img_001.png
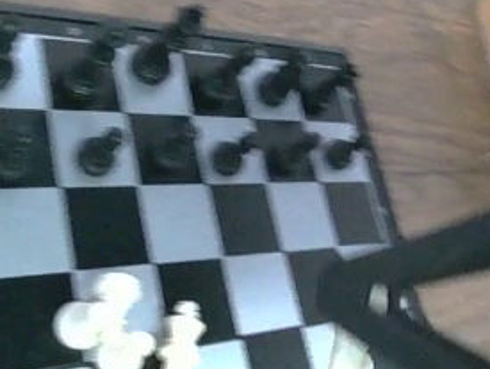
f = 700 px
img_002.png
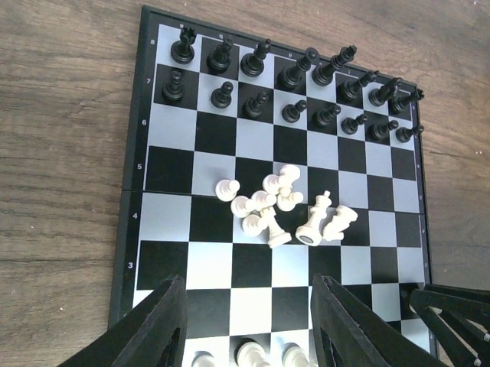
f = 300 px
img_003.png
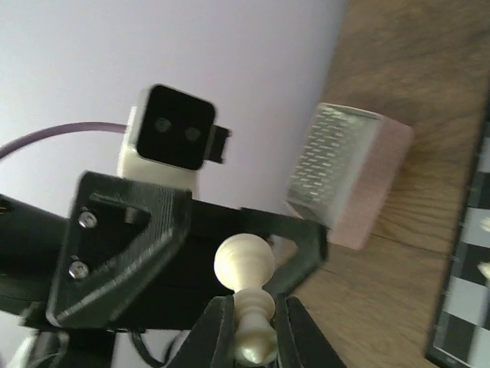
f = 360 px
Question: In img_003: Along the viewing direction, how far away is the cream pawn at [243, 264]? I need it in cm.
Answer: The depth is 11.0 centimeters.

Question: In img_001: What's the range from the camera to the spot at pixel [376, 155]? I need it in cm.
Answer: The depth is 36.1 centimeters.

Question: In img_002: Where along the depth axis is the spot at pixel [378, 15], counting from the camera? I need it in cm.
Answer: 34.1 centimeters.

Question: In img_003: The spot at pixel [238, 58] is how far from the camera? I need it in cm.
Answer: Depth: 72.4 centimeters.

